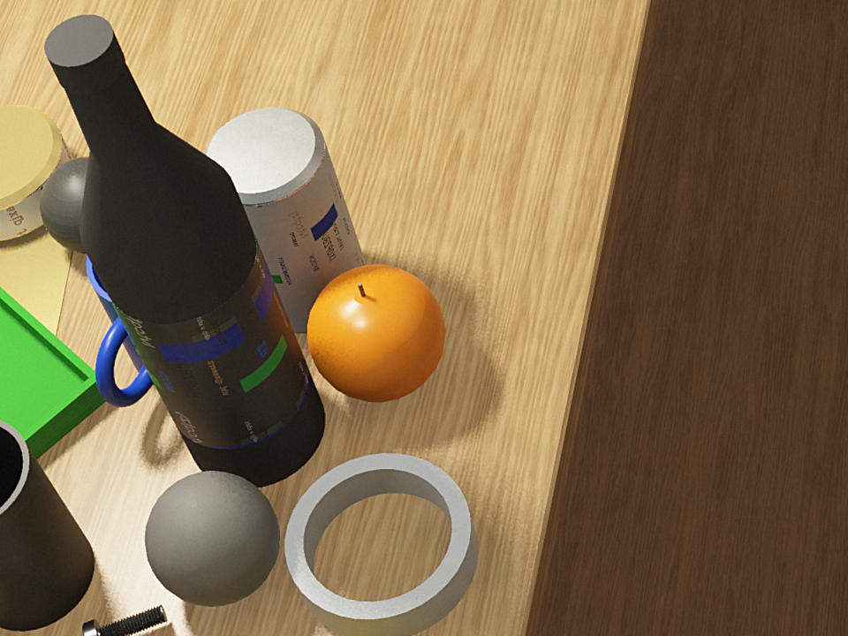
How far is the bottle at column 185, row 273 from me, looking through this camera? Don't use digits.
Thirty-five inches.
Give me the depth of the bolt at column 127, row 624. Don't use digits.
Thirty-eight inches.
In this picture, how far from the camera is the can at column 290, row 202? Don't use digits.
Thirty-nine inches.
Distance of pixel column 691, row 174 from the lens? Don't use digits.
Eighty-two inches.
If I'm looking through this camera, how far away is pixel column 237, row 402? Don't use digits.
Thirty-eight inches.
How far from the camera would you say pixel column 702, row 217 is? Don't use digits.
Eighty-one inches.
